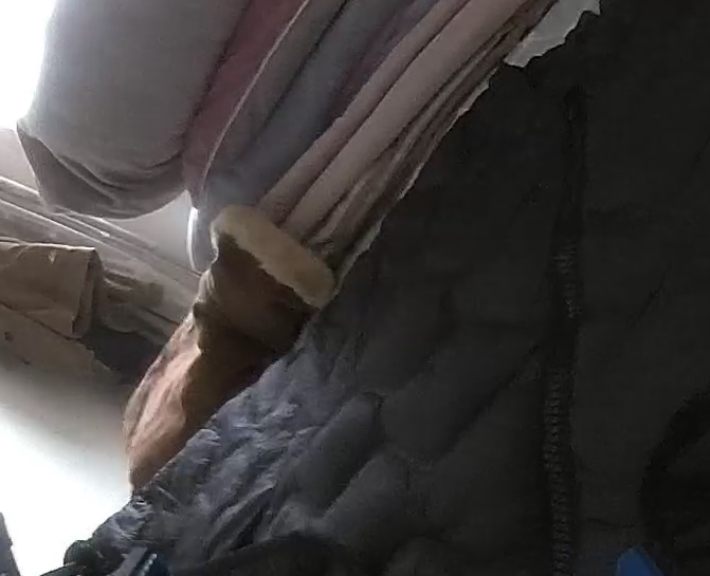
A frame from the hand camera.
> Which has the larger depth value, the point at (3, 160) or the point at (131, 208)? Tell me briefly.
Looks like the point at (3, 160).
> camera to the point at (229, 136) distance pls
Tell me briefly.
Approximately 0.705 meters.
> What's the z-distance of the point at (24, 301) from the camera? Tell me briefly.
That's 2.214 meters.
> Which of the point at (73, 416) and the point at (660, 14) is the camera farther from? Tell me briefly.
It would be the point at (73, 416).
